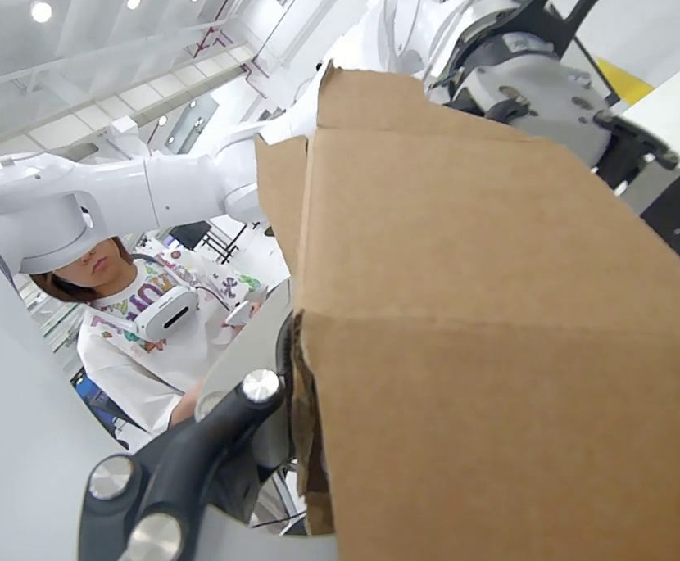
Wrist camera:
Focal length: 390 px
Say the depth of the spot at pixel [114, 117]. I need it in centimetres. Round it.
It's about 529 centimetres away.
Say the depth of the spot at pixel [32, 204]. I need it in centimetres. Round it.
About 42 centimetres from the camera.
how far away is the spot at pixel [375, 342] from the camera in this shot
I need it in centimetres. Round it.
Its depth is about 6 centimetres.
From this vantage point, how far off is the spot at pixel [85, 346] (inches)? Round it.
Depth: 32 inches.
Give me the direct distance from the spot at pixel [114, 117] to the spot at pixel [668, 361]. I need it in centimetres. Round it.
Close to 661 centimetres.
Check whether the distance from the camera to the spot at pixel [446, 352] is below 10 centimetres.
yes
